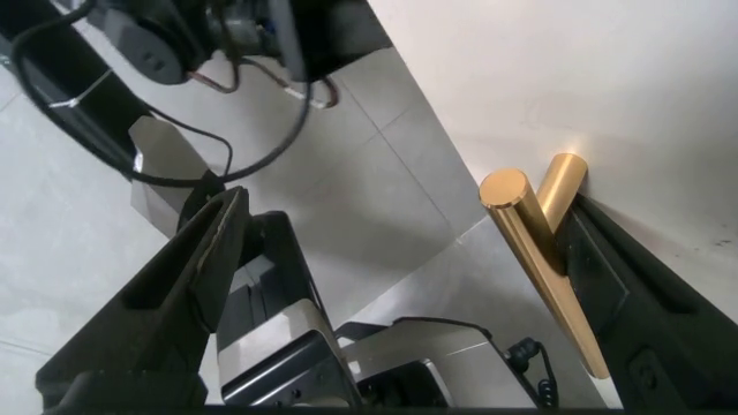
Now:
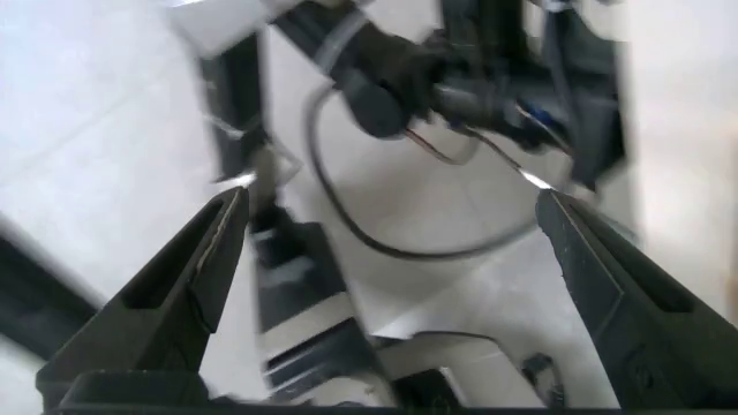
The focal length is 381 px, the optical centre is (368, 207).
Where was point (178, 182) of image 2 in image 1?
[101, 198]
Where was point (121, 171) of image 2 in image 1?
[33, 192]
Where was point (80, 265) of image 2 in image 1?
[19, 287]
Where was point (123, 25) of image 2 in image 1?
out of view
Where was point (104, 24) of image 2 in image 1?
out of view
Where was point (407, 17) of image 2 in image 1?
out of view
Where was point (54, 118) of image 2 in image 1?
out of view
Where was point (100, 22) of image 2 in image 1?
out of view
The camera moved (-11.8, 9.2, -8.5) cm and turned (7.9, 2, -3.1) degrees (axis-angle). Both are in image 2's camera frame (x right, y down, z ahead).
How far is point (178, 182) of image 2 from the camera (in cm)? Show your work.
Match in image 1: (101, 198)
Lens distortion: small
Corrected for the turn = (101, 198) rotated by (-7.9, -2, 3.1) degrees = (79, 236)
Disparity in x = 79 - 178 = -99 px
Pixels from centre = 79 - 368 = -289 px
Depth = (focal length * move right - pixels from centre * move ahead) / disparity = (381 * (-11.8) - (-289) * (-8.5)) / (-99) = (-4495.8 - 2456.5) / (-99) = -6952.3 / (-99) = 70.2 cm
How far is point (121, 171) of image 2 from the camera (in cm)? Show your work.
Match in image 1: (33, 192)
Lens distortion: small
Corrected for the turn = (33, 192) rotated by (-7.9, -2, 3.1) degrees = (8, 226)
Disparity in x = 8 - 121 = -113 px
Pixels from centre = 8 - 368 = -360 px
Depth = (focal length * move right - pixels from centre * move ahead) / disparity = (381 * (-11.8) - (-360) * (-8.5)) / (-113) = (-4495.8 - 3060) / (-113) = -7555.8 / (-113) = 66.9 cm
